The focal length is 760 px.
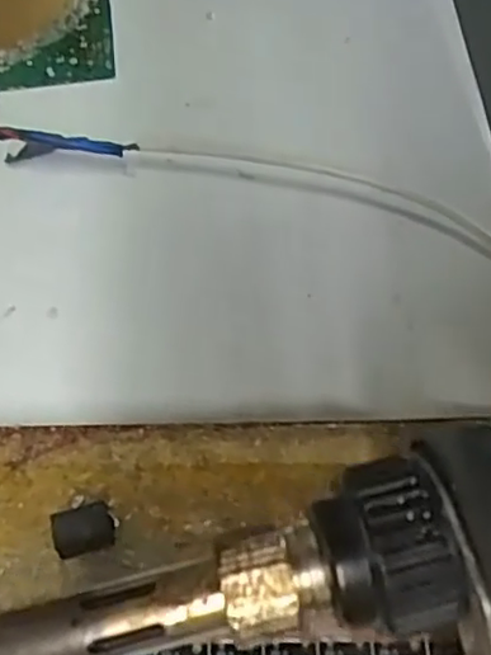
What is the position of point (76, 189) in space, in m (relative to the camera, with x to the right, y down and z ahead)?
(-0.064, -0.052, 0.285)

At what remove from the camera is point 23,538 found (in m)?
0.21

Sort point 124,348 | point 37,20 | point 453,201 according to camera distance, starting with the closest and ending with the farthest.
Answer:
point 124,348 → point 453,201 → point 37,20

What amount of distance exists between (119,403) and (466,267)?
0.13 metres

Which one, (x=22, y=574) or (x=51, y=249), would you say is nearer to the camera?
(x=22, y=574)

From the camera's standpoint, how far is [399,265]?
266 mm

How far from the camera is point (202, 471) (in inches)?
8.62

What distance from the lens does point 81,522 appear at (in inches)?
7.98

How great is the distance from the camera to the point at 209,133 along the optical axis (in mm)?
297

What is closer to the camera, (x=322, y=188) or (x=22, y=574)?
(x=22, y=574)

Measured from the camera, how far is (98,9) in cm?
32.9

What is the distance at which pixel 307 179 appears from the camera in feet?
0.93

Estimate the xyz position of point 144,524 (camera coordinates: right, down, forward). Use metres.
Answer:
(-0.028, 0.054, 0.211)

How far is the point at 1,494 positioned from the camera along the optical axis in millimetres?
216

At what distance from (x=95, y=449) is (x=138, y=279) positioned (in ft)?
0.23

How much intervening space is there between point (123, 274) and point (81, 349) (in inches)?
1.29

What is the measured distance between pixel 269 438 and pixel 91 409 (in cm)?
5.8

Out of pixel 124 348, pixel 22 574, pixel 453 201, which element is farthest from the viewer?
pixel 453 201

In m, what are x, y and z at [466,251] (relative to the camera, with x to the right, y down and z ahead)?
(0.077, -0.026, 0.269)

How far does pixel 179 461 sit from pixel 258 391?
0.122 ft

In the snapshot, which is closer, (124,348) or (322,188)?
(124,348)

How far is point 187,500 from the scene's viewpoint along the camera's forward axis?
21.5cm

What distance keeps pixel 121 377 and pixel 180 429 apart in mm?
32
